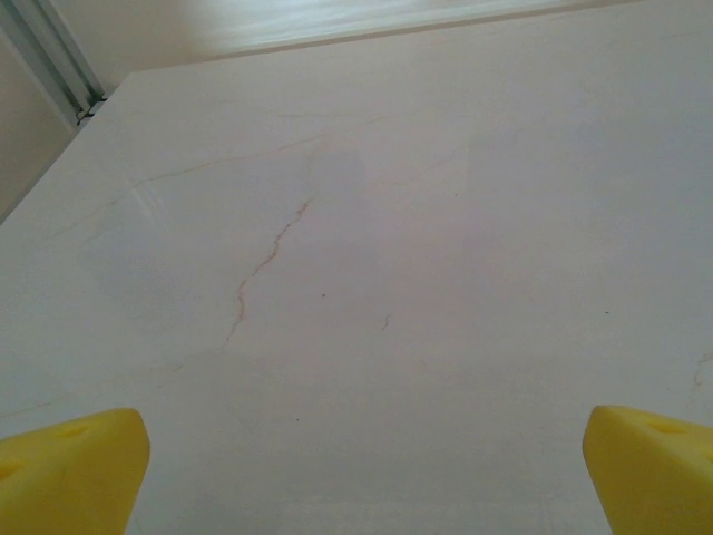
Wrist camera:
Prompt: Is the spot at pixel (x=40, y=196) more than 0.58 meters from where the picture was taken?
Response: No

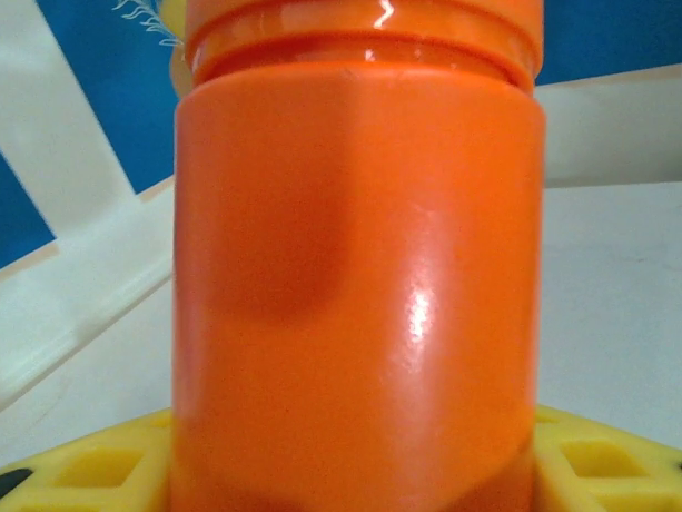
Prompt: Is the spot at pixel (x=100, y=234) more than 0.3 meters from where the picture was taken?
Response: Yes

